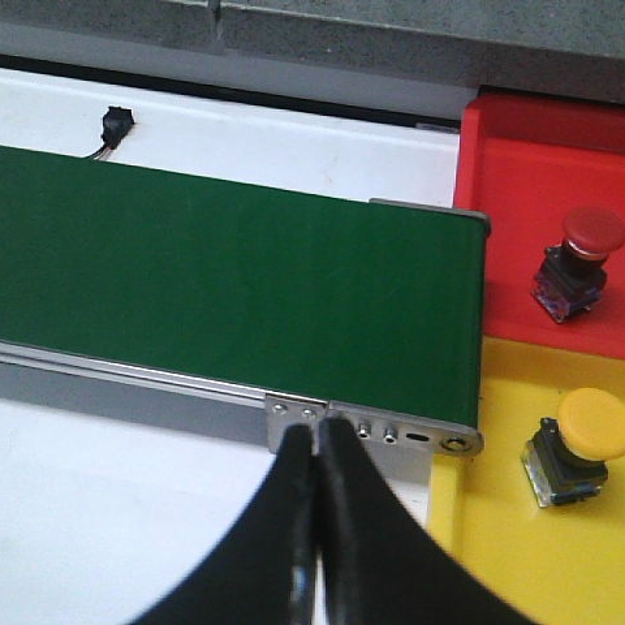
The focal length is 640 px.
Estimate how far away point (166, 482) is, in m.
0.374
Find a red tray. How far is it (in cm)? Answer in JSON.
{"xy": [541, 156], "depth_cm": 54.8}
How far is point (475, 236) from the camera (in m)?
0.400
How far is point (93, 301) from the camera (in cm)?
36.5
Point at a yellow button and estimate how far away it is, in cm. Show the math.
Position in the image: (598, 429)
Endpoints: (597, 389), (597, 458)
Apparent size = 458 - 389 = 69 px
Actual size: about 3.5 cm
Depth = focal length * actual size / apparent size = 640 * 3.5 / 69 = 32.5 cm
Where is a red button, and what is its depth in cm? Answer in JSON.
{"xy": [595, 231], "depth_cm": 39.2}
